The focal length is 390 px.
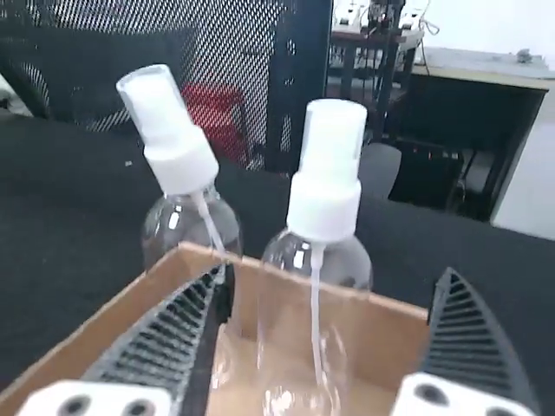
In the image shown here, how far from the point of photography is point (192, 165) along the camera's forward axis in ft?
0.466

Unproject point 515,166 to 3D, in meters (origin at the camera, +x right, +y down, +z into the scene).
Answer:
(0.898, -0.141, 1.456)

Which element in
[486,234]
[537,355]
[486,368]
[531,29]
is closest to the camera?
[486,368]

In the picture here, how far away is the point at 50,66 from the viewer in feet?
1.742

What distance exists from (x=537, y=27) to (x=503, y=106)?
1.044ft

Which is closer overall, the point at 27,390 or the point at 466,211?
the point at 27,390

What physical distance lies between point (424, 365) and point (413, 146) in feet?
5.137

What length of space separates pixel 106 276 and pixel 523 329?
0.828 ft

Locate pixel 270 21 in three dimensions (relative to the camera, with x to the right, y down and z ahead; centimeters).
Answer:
(-0.1, -18.4, 39.5)

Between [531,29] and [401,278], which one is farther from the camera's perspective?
[531,29]

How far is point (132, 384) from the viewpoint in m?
0.081

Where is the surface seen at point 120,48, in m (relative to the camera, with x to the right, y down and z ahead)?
(-0.183, -0.189, 0.476)

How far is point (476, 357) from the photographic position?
0.279ft

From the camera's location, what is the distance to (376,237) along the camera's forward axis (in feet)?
0.962

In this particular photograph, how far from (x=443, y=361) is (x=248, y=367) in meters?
0.139

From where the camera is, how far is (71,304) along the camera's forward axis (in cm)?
23.2

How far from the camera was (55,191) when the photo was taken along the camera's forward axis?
1.102ft

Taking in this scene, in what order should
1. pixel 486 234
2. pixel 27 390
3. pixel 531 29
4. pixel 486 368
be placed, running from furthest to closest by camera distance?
1. pixel 531 29
2. pixel 486 234
3. pixel 27 390
4. pixel 486 368

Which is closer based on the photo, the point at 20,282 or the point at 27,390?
the point at 27,390

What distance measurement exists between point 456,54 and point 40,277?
165.4 cm

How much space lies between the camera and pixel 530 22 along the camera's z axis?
1413 mm

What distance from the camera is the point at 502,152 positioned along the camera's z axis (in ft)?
4.843

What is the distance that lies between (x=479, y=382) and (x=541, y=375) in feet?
0.541
